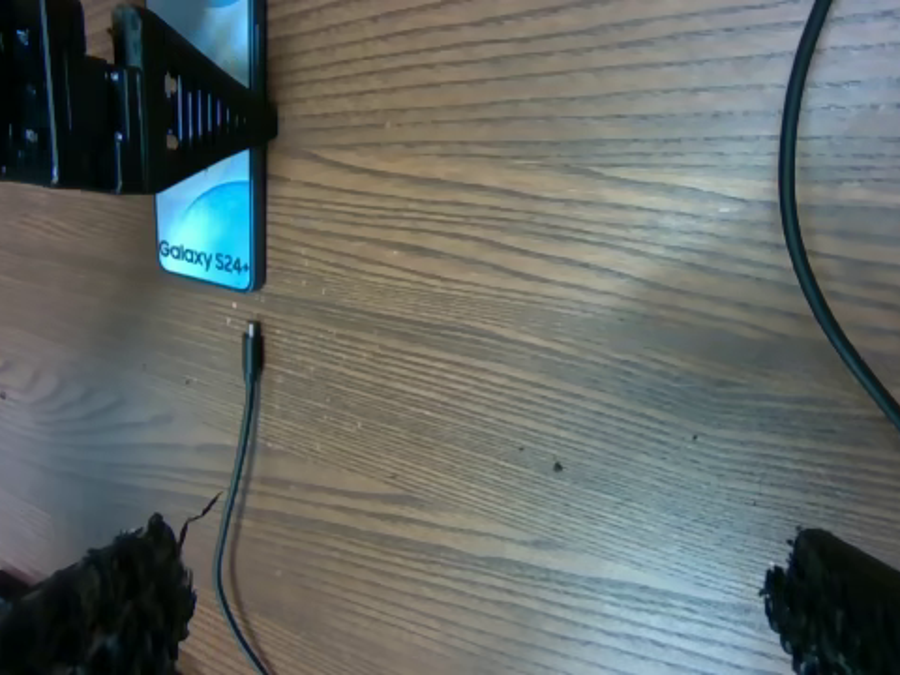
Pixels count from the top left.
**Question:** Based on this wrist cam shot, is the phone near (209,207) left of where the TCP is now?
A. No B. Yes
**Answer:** B

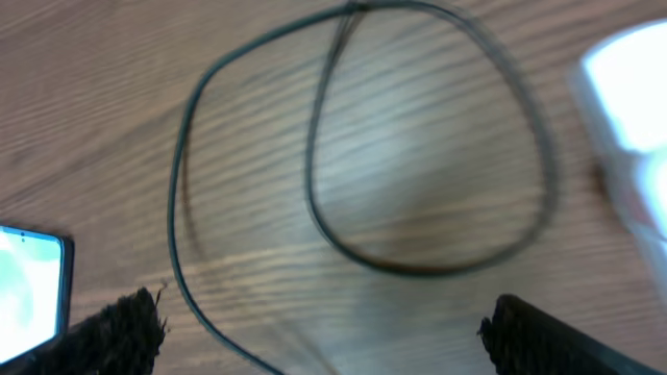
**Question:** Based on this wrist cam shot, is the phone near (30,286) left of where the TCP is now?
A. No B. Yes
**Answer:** B

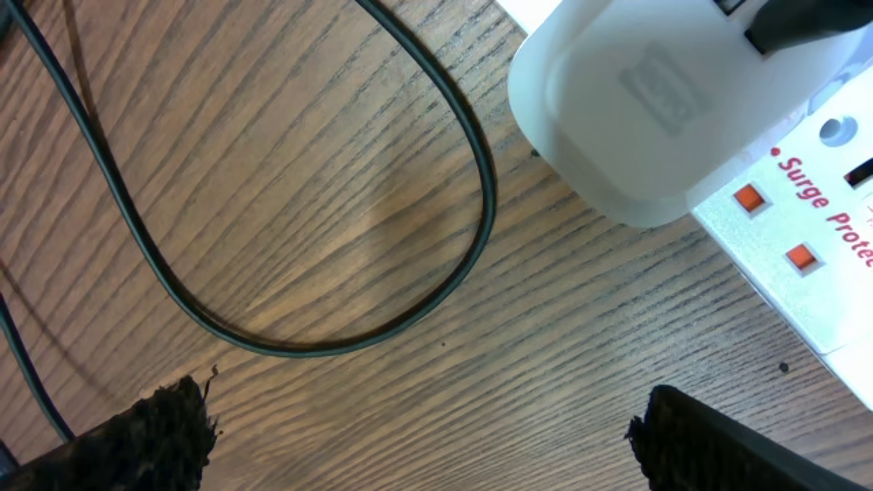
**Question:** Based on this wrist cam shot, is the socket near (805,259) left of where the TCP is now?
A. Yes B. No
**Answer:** B

